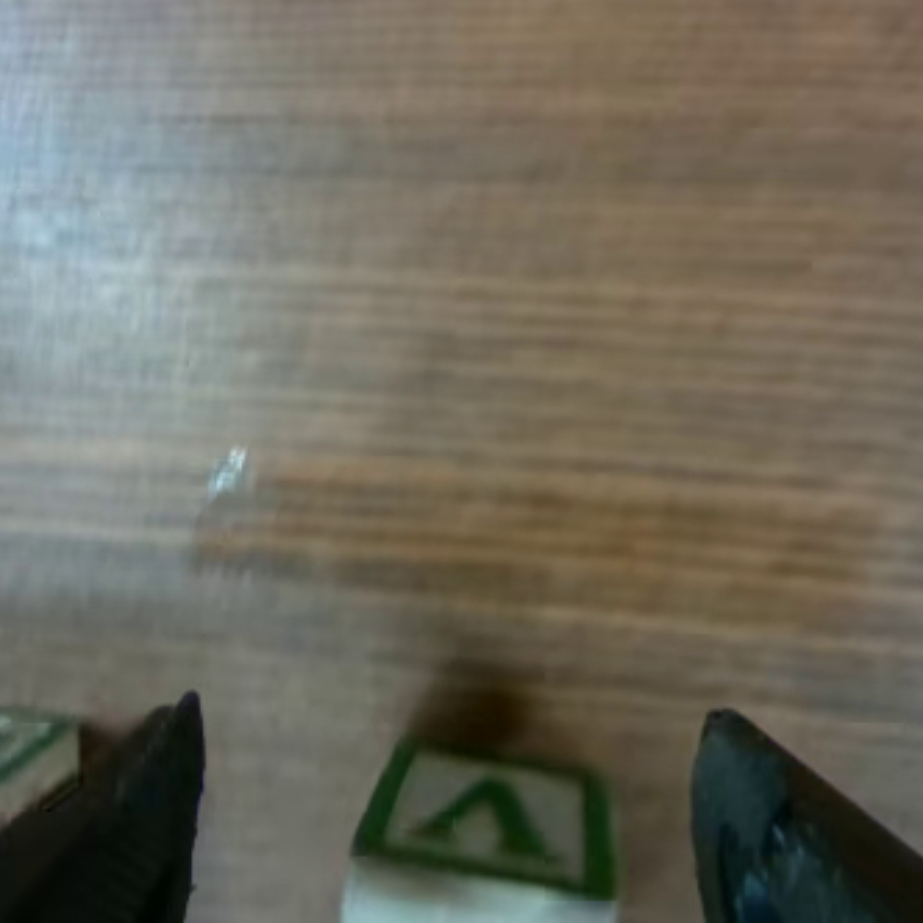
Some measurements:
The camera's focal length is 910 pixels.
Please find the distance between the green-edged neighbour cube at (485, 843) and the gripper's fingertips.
1.6 centimetres
